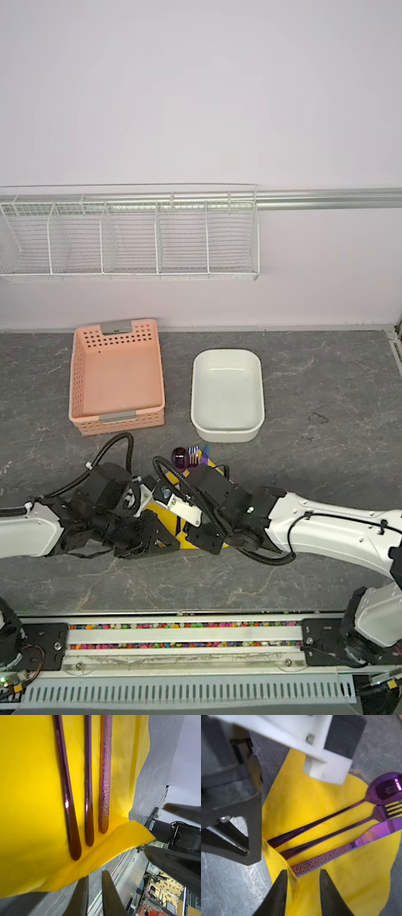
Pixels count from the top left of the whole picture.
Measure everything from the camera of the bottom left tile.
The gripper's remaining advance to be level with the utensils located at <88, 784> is 0.026 meters.
